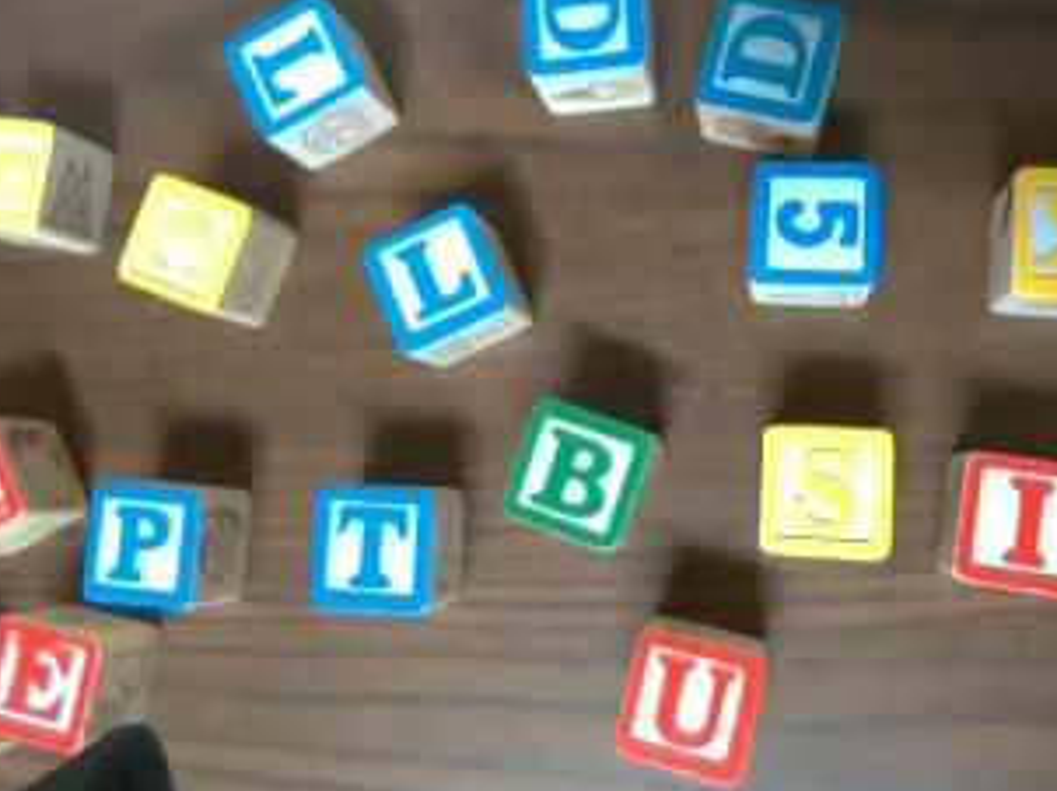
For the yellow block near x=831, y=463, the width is 1 inch.
